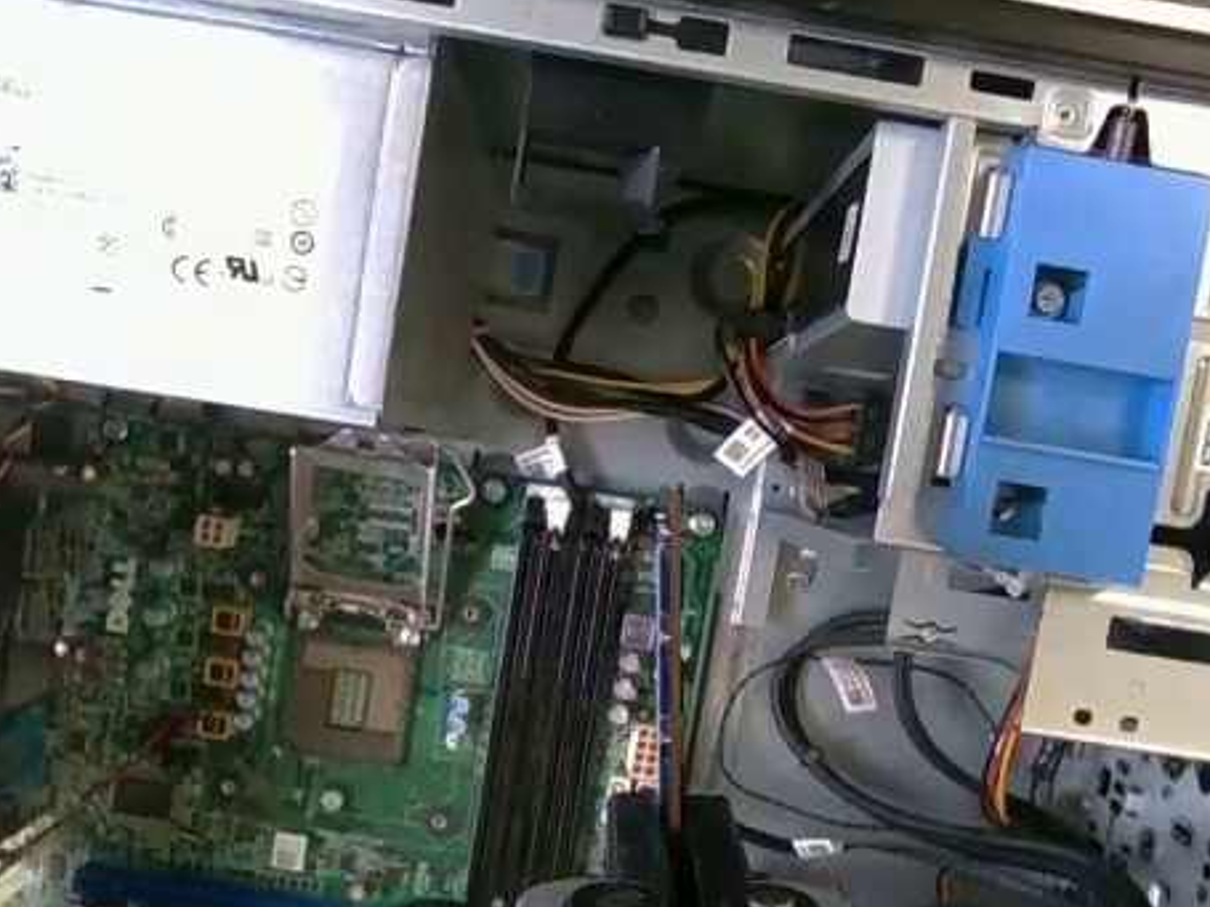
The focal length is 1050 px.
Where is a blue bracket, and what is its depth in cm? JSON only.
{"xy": [1075, 344], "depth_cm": 20.6}
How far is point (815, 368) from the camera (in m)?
0.305
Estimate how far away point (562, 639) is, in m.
0.360
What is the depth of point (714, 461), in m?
0.372
